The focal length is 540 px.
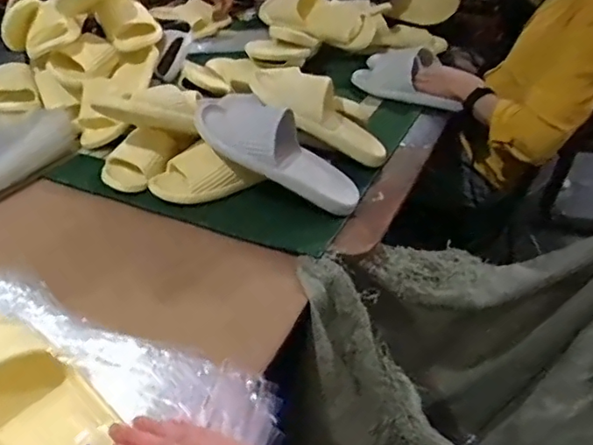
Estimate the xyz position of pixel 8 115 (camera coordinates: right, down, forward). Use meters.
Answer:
(-0.558, -0.208, 1.032)

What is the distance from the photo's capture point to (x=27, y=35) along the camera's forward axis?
1.057 metres

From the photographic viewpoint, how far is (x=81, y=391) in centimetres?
53.4

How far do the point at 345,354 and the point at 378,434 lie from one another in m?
0.119

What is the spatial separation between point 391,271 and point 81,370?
1.540ft

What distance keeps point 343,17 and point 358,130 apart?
0.492 m

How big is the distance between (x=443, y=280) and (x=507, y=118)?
0.385 meters

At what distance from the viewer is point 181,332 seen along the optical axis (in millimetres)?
768

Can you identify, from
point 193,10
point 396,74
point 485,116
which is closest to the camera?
point 485,116

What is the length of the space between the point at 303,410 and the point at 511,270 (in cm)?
41.8

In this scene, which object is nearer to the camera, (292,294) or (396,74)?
(292,294)

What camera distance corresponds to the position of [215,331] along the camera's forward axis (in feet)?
2.487

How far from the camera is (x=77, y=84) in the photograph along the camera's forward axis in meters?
1.062

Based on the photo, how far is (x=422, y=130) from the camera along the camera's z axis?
44.84 inches

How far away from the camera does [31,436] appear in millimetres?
490

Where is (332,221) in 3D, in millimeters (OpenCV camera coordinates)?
(55, -2, 824)

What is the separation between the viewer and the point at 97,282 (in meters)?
0.837

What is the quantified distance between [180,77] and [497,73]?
0.687 meters

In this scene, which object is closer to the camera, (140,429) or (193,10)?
(140,429)

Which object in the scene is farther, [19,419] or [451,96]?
[451,96]

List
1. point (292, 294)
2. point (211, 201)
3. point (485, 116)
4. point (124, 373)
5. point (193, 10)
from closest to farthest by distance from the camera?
point (124, 373) → point (292, 294) → point (211, 201) → point (485, 116) → point (193, 10)

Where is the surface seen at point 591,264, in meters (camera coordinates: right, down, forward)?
(0.465, 0.066, 0.859)

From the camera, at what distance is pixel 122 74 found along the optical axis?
3.344ft
